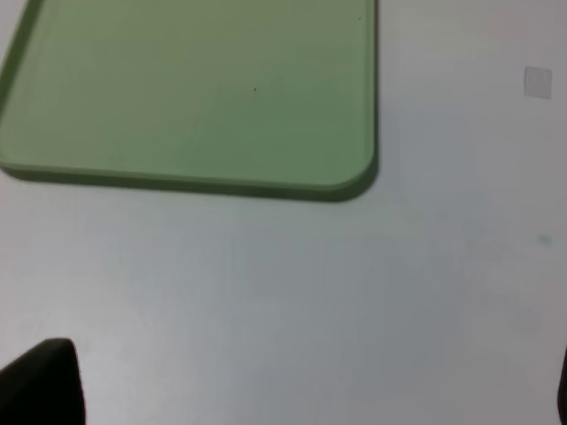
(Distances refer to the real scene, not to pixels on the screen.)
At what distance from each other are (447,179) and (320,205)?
8.9cm

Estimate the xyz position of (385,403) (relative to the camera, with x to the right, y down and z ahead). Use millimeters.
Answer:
(57, 107, 349)

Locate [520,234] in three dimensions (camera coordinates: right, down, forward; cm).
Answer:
(15.3, 1.4, 40.5)

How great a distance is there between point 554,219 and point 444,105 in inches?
4.41

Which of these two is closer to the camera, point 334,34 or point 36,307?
point 36,307

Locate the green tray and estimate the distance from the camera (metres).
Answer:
(190, 76), 0.461 metres

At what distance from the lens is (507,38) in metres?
0.491

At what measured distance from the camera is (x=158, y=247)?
15.54 inches

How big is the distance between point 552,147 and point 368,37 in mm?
157

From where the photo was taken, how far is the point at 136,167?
0.421m

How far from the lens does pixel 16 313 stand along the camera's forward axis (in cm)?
37.1

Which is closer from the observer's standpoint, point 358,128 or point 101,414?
point 101,414

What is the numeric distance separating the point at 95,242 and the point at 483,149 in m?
0.269

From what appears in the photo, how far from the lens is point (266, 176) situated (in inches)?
16.51

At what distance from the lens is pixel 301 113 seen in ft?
1.462

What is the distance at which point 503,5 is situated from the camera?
51.0 cm

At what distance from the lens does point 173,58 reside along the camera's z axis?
0.470m
